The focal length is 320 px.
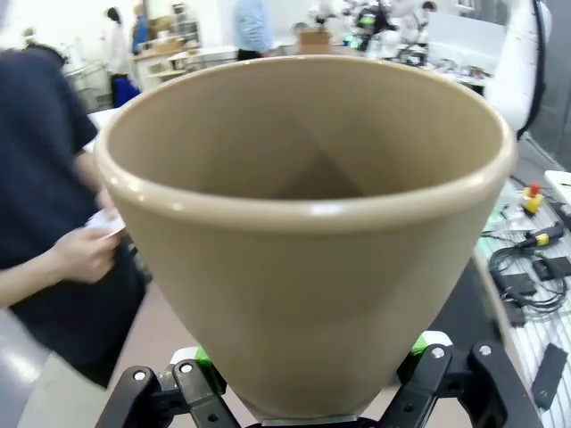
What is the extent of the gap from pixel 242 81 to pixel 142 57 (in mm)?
4231

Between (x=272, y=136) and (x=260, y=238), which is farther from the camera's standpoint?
(x=272, y=136)

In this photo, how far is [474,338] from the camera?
1.292 feet

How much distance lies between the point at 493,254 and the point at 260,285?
85.7 centimetres

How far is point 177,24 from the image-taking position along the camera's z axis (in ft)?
12.37

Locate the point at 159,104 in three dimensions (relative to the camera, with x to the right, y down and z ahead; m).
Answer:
(-0.034, -0.030, 0.078)

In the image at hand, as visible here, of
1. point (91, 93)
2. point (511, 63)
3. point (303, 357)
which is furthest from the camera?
point (91, 93)

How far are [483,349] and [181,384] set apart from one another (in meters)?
0.10

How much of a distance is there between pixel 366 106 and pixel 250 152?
0.134 ft

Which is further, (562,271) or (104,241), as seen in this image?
(562,271)

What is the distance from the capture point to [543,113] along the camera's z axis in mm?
2950

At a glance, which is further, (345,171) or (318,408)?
(345,171)

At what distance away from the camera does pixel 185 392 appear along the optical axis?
8.2 cm

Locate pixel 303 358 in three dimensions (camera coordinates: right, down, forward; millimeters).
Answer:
(3, 29, 62)

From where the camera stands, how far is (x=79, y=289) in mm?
505

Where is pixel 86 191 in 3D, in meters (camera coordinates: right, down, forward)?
(-0.402, -0.050, 0.553)

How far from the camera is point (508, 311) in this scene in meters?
0.57

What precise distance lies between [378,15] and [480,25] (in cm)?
153.3

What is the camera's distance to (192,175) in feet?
0.31

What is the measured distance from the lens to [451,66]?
197.3 cm

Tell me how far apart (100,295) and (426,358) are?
2.078 feet

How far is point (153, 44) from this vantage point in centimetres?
346.0

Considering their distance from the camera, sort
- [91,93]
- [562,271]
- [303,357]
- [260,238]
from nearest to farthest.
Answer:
[260,238] → [303,357] → [562,271] → [91,93]
